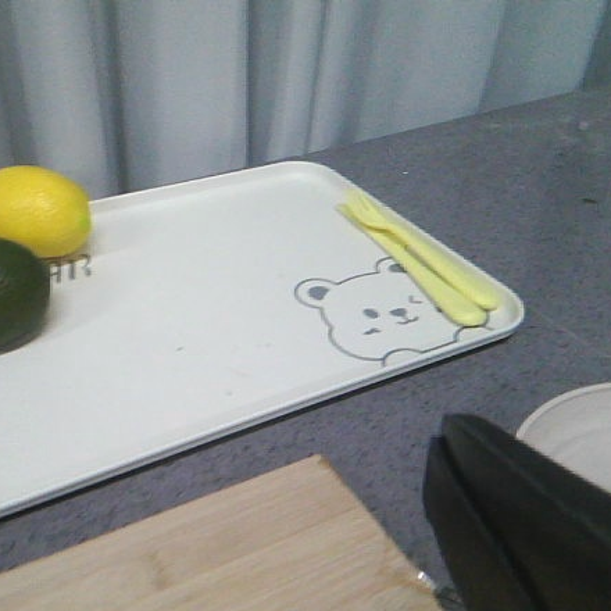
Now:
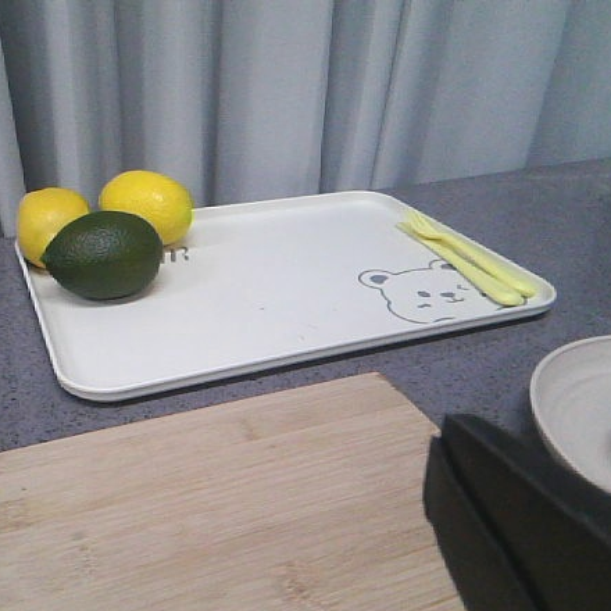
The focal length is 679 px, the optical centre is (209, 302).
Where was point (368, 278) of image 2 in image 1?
[306, 292]
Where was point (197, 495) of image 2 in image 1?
out of view
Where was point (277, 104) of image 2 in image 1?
[192, 63]
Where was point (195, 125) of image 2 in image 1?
[93, 94]
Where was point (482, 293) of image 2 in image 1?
[438, 308]
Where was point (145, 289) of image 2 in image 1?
[31, 331]
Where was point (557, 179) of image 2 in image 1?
[512, 129]
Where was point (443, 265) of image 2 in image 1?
[392, 267]
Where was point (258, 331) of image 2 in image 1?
[175, 385]
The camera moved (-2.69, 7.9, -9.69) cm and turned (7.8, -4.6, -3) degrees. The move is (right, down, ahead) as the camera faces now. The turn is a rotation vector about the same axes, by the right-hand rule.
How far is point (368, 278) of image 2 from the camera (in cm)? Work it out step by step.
In image 1: (306, 292)
Lens distortion: small
Corrected for the turn = (306, 292) rotated by (-7.8, 4.6, 3) degrees = (361, 392)
Parallax in y = 392 − 278 = 114 px
Pixels from centre = 392 − 302 = 90 px
Depth = (focal length × move down − pixels from centre × move ahead) ÷ parallax = (679 × 7.9 − 90 × (-9.69)) ÷ 114 = (5364.1 − (-872.1)) ÷ 114 = 6236.2 ÷ 114 = 54.7 cm
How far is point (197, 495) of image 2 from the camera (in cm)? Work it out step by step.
In image 1: out of view, so can't triangulate
Estimated depth ≈ 31.7 cm
